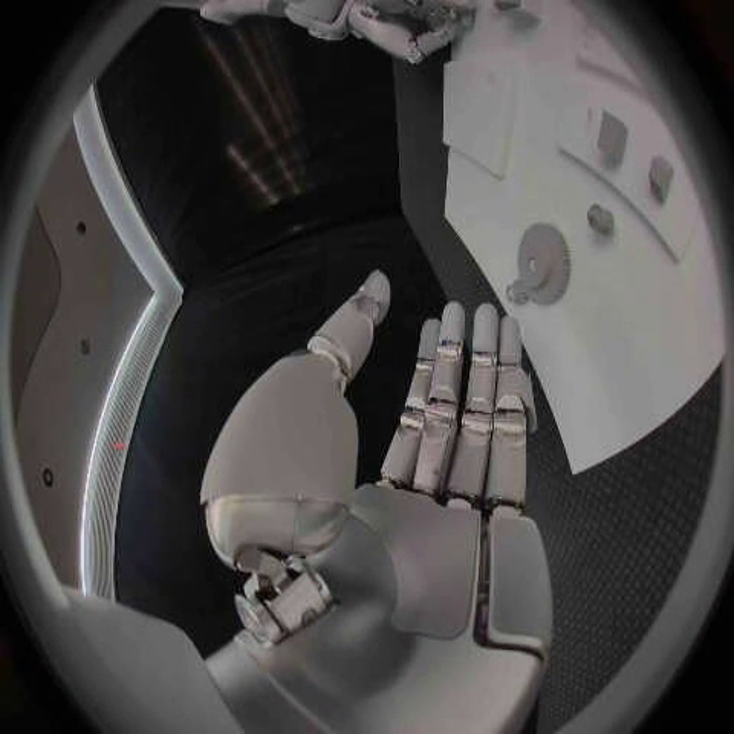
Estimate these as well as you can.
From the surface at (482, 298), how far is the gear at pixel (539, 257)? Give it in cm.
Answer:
The Euclidean distance from the surface at (482, 298) to the gear at pixel (539, 257) measures 14.8 centimetres.
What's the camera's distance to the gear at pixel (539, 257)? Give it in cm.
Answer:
Seen from the camera, the gear at pixel (539, 257) lies at a depth of 14.1 centimetres.
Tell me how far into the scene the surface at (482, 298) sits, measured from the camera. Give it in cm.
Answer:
The range from the camera to the surface at (482, 298) is 28.7 centimetres.
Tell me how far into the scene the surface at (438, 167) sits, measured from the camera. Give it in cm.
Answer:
The surface at (438, 167) is at a depth of 27.7 centimetres.
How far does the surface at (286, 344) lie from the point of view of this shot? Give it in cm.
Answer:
From where the picture was taken, the surface at (286, 344) is about 79.7 centimetres away.
